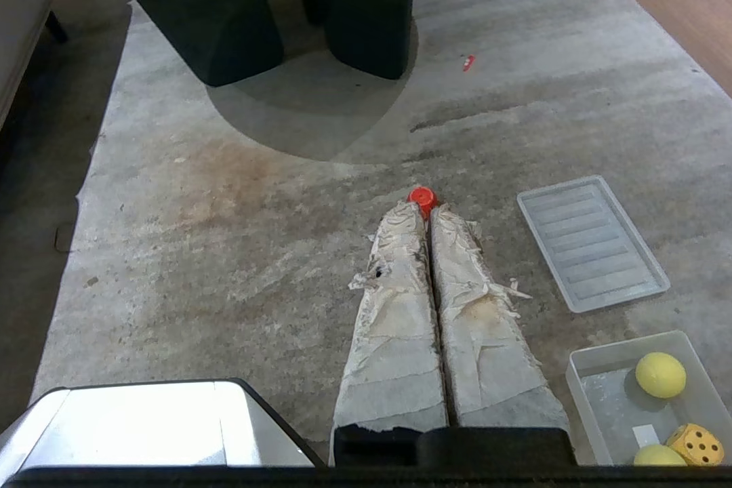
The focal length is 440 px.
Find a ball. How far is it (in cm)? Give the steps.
Location: (661, 375)
Edge pixels: (645, 391), (677, 359)
Size in the image = sqrt((677 - 645)**2 + (391 - 359)**2) = 45 px
Physical size ~ 6.5 cm
Distance = focal length * physical size / size in the image = 440 * 6.5 / 45 = 63.6 cm
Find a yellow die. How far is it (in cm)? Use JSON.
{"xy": [694, 442], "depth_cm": 58.3}
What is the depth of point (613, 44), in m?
1.119
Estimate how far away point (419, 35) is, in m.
1.226
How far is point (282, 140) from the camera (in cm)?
105.8
